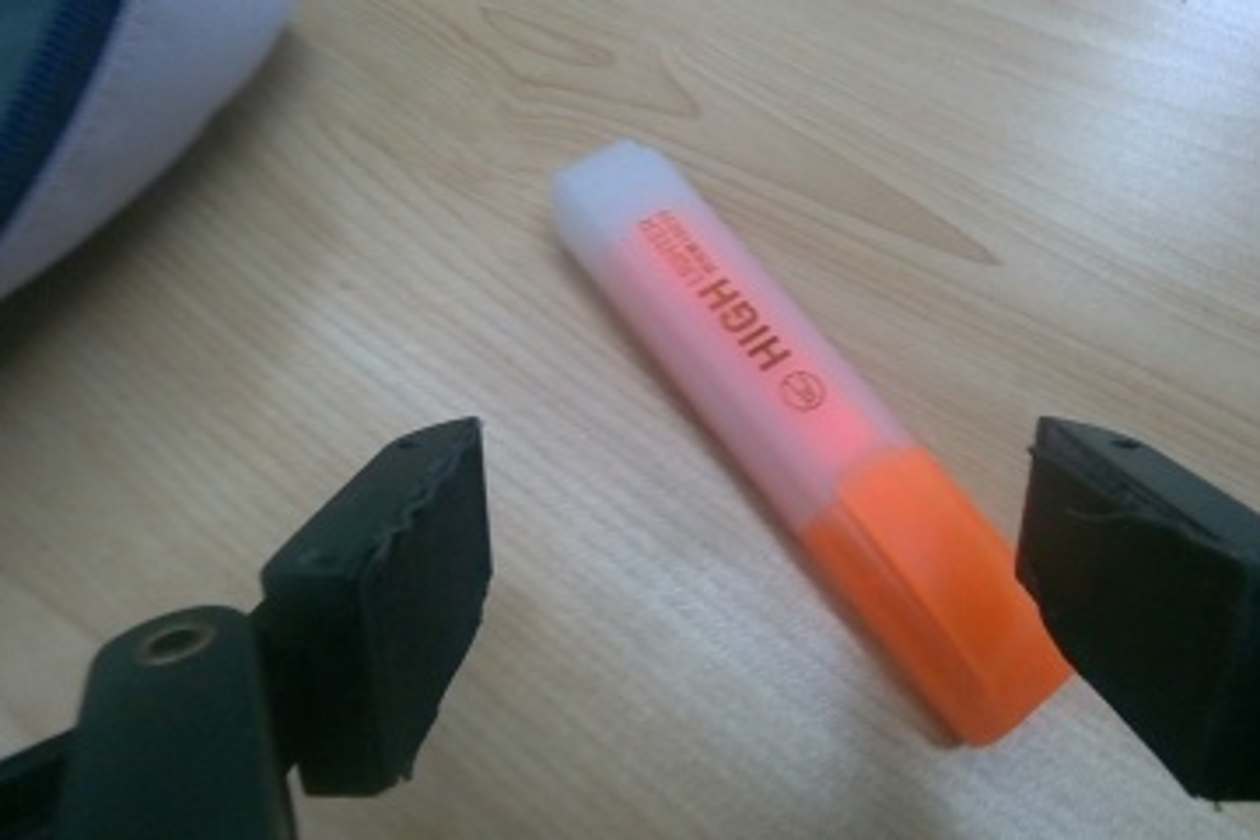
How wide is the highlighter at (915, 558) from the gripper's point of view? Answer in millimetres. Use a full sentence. The breadth of the highlighter at (915, 558) is about 24 mm.
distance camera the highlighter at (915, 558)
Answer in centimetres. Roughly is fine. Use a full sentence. The highlighter at (915, 558) has a depth from the camera of 11 cm.
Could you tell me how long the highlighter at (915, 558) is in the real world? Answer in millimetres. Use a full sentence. From one end to the other, the highlighter at (915, 558) is roughly 118 mm.
